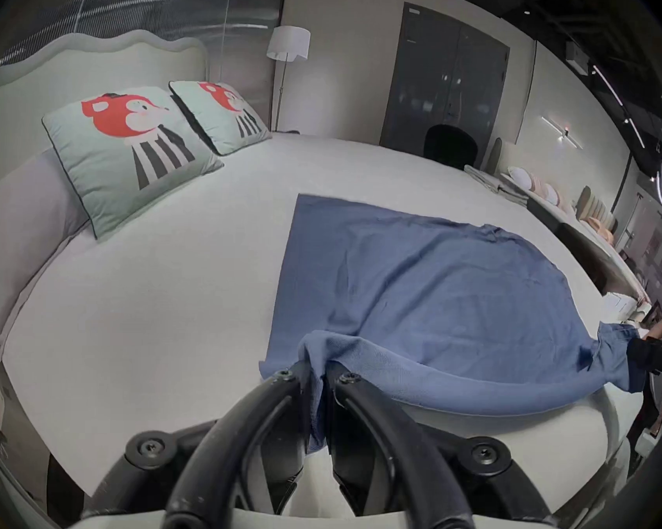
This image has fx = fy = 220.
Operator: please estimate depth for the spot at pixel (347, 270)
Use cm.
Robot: 28.9 cm
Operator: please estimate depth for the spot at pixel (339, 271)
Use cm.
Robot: 28.7 cm
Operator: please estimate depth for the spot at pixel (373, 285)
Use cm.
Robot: 27.3 cm
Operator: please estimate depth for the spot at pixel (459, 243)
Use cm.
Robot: 38.8 cm
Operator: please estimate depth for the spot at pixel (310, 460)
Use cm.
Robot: 12.8 cm
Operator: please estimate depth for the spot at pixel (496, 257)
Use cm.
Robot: 37.7 cm
